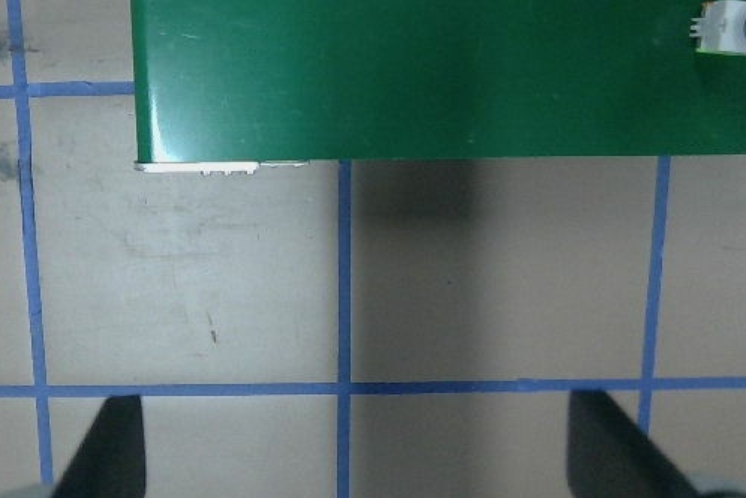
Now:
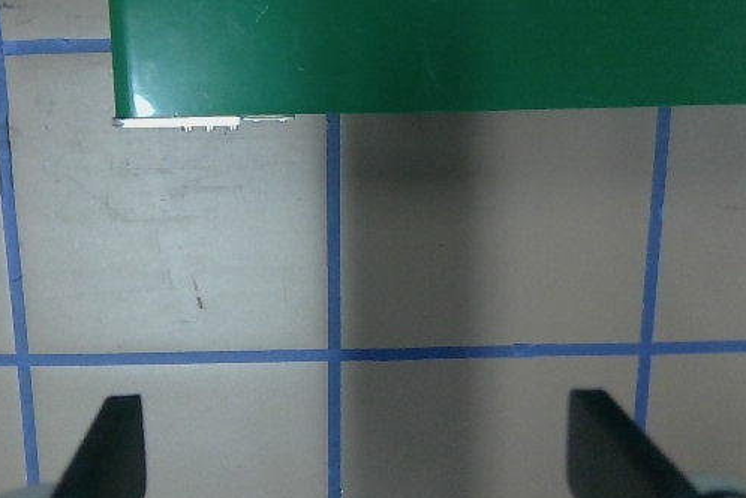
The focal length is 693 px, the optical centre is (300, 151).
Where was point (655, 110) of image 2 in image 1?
[654, 158]
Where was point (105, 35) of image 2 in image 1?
[127, 79]
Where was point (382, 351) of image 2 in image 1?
[390, 385]
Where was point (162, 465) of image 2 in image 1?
[175, 494]
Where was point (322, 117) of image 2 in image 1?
[334, 161]
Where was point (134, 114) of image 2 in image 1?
[155, 159]
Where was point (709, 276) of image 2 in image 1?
[708, 314]
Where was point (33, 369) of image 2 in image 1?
[51, 400]
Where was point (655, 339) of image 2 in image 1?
[656, 375]
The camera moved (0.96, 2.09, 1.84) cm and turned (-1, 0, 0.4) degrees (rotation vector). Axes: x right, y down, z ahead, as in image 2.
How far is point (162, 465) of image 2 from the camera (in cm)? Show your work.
Match in image 1: (175, 494)
Lens distortion: small
Without the rotation = (175, 494) rotated by (1, 0, -0.4) degrees = (178, 480)
Shift in x = 178 - 162 = 16 px
Pixels from centre = 178 - 300 = -122 px
Depth = (focal length × move right - pixels from centre × move ahead) / shift = (693 × 0.96 - (-122) × 1.84) / 16 = (665.28 - (-224.48)) / 16 = 889.76 / 16 = 55.6 cm
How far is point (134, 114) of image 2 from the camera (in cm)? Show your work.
Match in image 1: (155, 159)
Lens distortion: small
Without the rotation = (155, 159) rotated by (1, 0, -0.4) degrees = (155, 148)
Shift in y = 148 - 114 = 34 px
Pixels from centre = 148 - 151 = -3 px
Depth = (focal length × move down - pixels from centre × move ahead) / shift = (693 × 2.09 - (-3) × 1.84) / 34 = (1448.37 - (-5.52)) / 34 = 1453.89 / 34 = 42.8 cm
